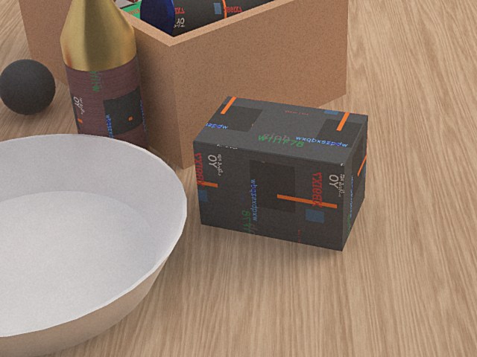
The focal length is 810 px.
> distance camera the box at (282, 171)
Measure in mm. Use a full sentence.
In this image, the depth of the box at (282, 171) is roughly 594mm.
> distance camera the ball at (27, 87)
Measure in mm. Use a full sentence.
In this image, the depth of the ball at (27, 87) is roughly 780mm.
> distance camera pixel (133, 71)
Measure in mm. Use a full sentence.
In this image, the depth of pixel (133, 71) is roughly 673mm.
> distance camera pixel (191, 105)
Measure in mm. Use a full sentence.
In this image, the depth of pixel (191, 105) is roughly 694mm.
